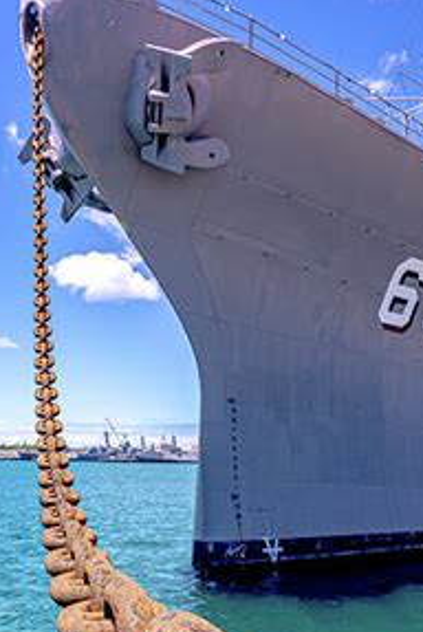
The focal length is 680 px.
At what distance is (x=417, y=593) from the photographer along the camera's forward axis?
10.1 meters

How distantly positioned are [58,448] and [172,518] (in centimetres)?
2550

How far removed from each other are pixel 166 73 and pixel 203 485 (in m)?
6.21

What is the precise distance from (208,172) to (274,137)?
1.20 meters

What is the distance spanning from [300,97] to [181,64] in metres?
1.98

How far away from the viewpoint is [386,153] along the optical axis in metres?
12.2

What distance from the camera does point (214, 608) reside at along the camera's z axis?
29.7 ft

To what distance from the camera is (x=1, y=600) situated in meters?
10.8

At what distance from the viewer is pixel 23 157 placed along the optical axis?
13458mm

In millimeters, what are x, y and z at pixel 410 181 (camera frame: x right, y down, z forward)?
(3387, -2158, 12538)

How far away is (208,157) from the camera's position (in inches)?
431

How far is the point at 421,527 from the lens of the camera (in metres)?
12.8

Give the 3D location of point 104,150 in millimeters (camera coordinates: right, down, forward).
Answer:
(-1646, -2384, 10999)

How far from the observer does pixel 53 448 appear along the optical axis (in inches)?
139

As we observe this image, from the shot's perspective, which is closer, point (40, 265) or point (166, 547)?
point (40, 265)

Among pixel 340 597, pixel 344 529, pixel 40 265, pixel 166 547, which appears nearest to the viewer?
pixel 40 265

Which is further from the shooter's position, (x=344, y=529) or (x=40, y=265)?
(x=344, y=529)

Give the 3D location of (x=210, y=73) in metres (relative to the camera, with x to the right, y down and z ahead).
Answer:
(-0.05, -3.39, 10.90)

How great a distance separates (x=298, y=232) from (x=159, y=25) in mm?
3664

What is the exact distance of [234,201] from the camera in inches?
449

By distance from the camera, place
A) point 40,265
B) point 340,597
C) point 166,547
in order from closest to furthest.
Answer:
point 40,265 < point 340,597 < point 166,547

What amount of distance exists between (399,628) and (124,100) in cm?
845

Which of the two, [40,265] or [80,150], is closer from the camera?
[40,265]
